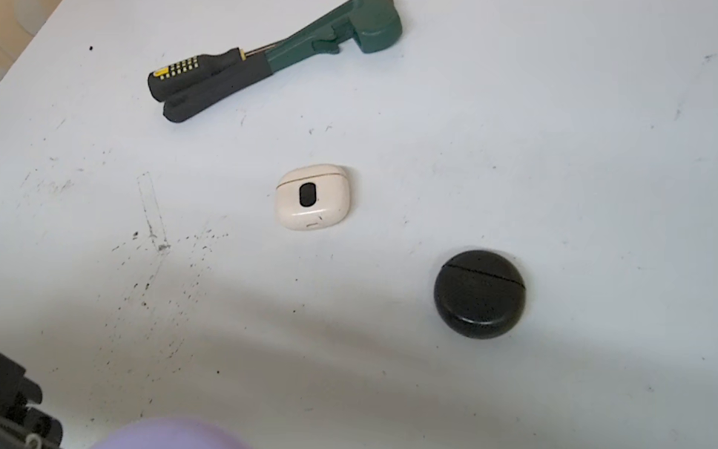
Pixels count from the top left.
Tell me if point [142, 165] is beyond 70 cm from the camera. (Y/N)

N

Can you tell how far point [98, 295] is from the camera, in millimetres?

Depth: 362 mm.

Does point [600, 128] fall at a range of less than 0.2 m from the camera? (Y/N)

N

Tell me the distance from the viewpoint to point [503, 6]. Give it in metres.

Approximately 0.44 m.

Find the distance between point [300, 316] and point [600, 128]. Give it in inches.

Roughly 9 in in a straight line.

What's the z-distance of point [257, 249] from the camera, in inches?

Around 14 in.

